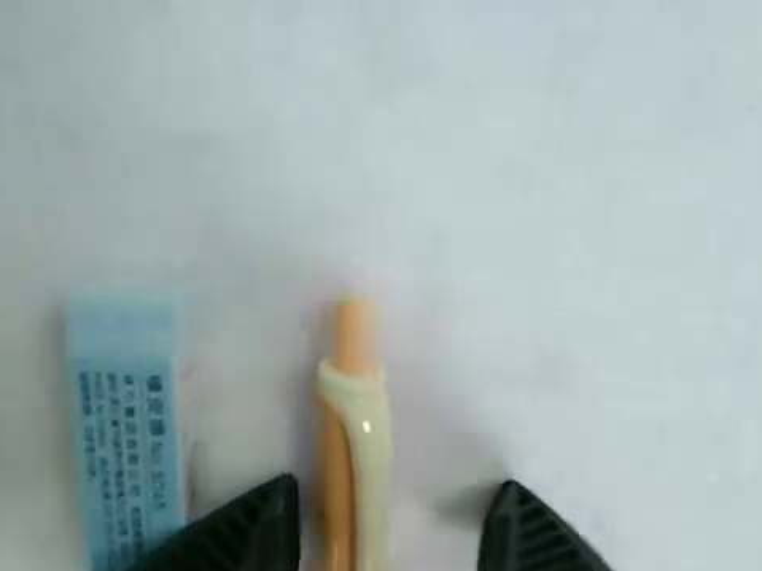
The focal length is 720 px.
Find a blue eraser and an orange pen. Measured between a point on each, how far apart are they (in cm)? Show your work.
Blue eraser: pixel (124, 454), depth ≈ 12.5 cm
Orange pen: pixel (347, 525), depth ≈ 13.5 cm
Difference in the image plane ≈ 4.1 cm
Depth difference = 13.5 - 12.5 = 1.0 cm
Straight-line distance = sqrt(difference in the image plane^2 + depth difference^2) = sqrt(4.1^2 + 1.0^2) = 4.2 cm
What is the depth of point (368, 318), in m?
0.126
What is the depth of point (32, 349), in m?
0.127
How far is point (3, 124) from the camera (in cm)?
11.6
